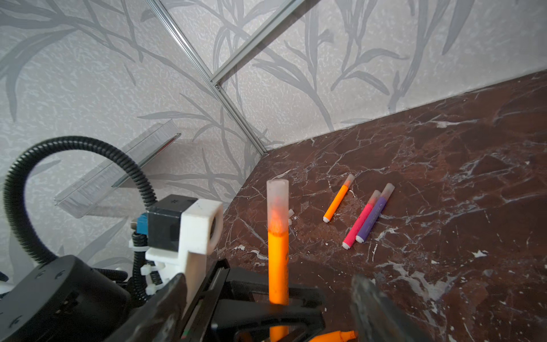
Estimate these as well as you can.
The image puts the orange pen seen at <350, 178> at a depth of 47.7 centimetres.
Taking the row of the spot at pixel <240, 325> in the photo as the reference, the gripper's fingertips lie above it.
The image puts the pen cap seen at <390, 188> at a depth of 39.1 centimetres.
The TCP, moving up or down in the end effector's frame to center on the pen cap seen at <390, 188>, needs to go 11.5 centimetres down.
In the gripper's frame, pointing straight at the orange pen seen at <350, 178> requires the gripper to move down.
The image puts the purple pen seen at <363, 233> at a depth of 35.8 centimetres.
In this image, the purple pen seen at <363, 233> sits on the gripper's right.
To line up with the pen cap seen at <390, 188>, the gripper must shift right.
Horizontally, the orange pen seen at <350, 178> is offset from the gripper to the right.
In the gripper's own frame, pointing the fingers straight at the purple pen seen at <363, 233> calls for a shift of 18.5 centimetres right and 16.8 centimetres down.
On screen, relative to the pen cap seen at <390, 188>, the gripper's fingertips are lower.
